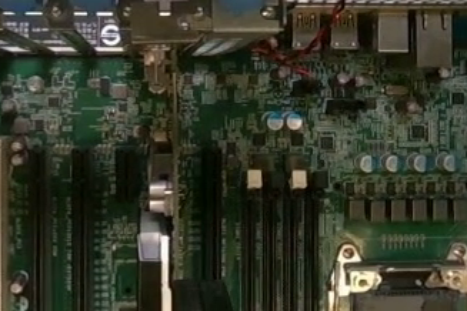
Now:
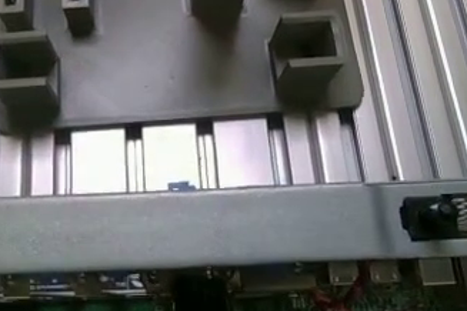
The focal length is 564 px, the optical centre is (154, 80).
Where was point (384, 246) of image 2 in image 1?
out of view
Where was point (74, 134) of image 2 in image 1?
out of view
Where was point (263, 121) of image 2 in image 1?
out of view
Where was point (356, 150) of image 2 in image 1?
out of view
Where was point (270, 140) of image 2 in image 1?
out of view
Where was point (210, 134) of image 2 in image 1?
out of view
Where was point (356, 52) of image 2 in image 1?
out of view
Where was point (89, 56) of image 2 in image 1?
out of view
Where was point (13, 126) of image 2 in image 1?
out of view
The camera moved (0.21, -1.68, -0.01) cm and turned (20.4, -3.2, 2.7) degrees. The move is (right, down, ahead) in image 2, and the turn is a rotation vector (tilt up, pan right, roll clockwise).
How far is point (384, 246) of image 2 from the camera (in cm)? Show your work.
Same point in image 1: out of view, so can't triangulate
Depth by eye ≈ 12.1 cm
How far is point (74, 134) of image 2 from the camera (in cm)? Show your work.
Same point in image 1: out of view, so can't triangulate
Depth by eye ≈ 31.1 cm
